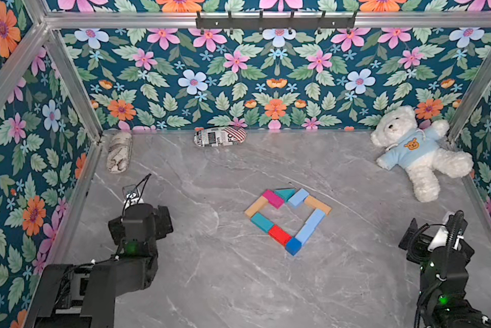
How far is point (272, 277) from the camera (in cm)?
92.0
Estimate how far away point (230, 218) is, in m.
1.02
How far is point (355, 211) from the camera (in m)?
1.04
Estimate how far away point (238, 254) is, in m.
0.96
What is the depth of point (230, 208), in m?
1.04
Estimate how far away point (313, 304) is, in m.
0.88
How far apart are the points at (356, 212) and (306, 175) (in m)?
0.18
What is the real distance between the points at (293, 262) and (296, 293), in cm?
8.0
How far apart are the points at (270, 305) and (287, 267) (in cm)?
10.2
